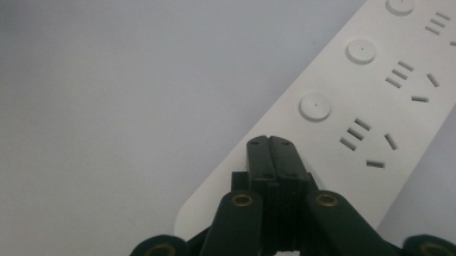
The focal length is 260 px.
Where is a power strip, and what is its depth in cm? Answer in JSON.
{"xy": [362, 110], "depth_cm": 12.4}
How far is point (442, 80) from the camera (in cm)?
12.9
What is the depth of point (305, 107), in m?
0.124
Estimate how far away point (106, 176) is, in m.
0.149
